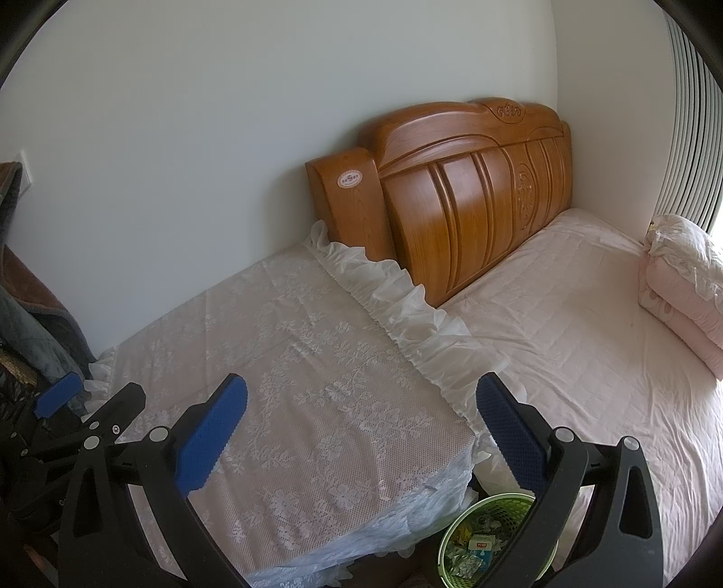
Q: Range to pixel (168, 193)?
A: ~45.4 cm
Q: I need to know which of pixel (202, 249) and pixel (207, 469) is farther from the camera.
A: pixel (202, 249)
Q: Is pixel (431, 217) or pixel (265, 412) the nearer one?
A: pixel (265, 412)
Q: Tell which is farther away: pixel (292, 504) or pixel (137, 289).
A: pixel (137, 289)
Q: What is the distance between pixel (168, 193) and pixel (137, 289), measured point to point?
A: ~23.4 cm
